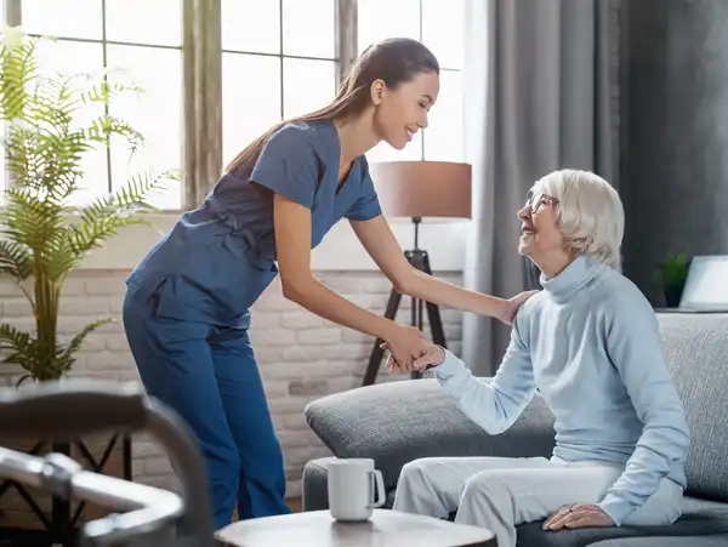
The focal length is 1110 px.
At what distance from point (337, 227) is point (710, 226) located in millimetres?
1526

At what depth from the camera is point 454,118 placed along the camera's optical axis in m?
4.74

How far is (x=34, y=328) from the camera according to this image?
3.75m

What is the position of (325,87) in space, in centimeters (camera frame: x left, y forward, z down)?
(15, 448, -75)

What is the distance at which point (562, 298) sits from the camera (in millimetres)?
2094

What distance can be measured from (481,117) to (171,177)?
4.60 ft

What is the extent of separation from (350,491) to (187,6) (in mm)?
2882

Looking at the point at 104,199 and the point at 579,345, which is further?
the point at 104,199

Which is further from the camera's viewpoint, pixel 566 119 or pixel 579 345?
pixel 566 119

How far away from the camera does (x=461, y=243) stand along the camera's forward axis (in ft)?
15.0

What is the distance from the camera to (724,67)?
4.43 m

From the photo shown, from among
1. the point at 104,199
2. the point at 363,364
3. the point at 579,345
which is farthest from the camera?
the point at 363,364

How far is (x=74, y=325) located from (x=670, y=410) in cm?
250

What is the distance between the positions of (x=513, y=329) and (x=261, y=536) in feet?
2.81

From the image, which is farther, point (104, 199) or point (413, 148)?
point (413, 148)

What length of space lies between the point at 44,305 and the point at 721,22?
2.84 meters

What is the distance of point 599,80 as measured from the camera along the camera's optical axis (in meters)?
4.72

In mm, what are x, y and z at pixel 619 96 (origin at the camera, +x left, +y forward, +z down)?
(-1134, 4930, -787)

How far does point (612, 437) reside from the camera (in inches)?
78.9

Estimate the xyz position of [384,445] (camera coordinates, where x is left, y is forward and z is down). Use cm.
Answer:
(-4, 236, 37)

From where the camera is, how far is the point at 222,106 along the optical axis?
4238mm

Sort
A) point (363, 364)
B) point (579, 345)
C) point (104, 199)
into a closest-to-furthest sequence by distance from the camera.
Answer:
1. point (579, 345)
2. point (104, 199)
3. point (363, 364)

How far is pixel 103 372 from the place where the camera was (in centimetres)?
387
